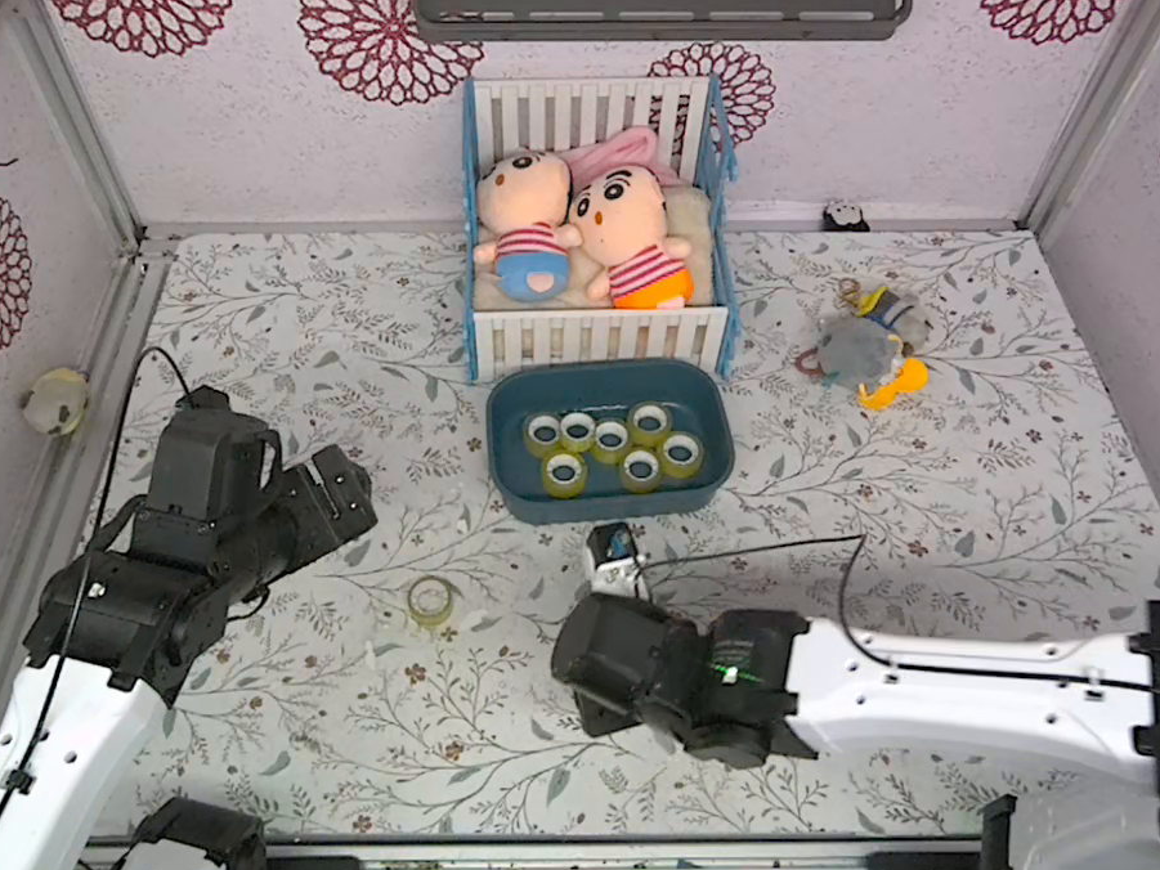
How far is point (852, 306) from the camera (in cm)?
114.2
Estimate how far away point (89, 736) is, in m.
0.460
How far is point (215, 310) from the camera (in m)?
1.164
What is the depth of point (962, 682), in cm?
49.2
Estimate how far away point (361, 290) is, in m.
1.178
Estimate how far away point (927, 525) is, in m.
0.975
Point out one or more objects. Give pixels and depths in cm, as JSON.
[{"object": "plush doll blue shorts", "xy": [525, 203], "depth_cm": 107.8}, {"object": "plush doll orange shorts", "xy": [619, 223], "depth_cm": 104.2}, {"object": "small yellow white plush ball", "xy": [58, 398], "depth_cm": 104.7}]
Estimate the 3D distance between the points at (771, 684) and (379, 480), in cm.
55.3
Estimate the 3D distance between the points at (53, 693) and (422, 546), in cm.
52.2
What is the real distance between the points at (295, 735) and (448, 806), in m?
0.150
